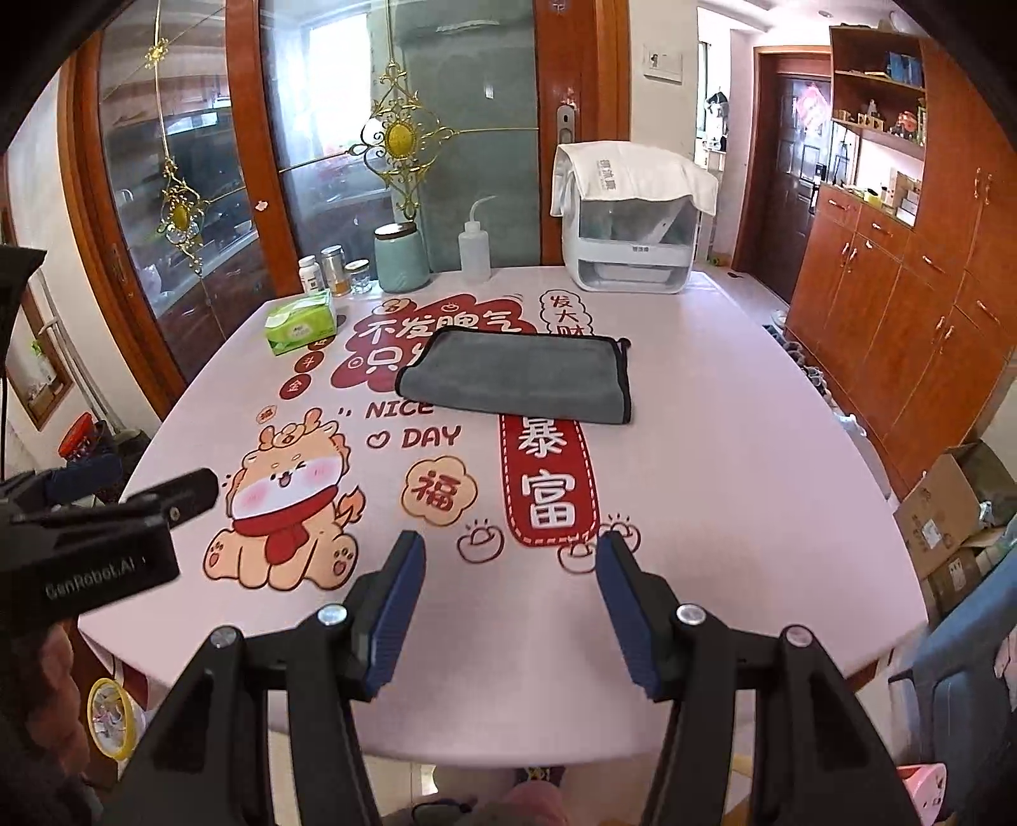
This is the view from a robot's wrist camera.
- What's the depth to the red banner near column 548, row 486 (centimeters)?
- 40.4 centimeters
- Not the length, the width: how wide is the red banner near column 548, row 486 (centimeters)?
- 9.7 centimeters
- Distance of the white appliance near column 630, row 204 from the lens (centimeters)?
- 60.6 centimeters
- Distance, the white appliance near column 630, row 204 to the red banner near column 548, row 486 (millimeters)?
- 556 millimeters
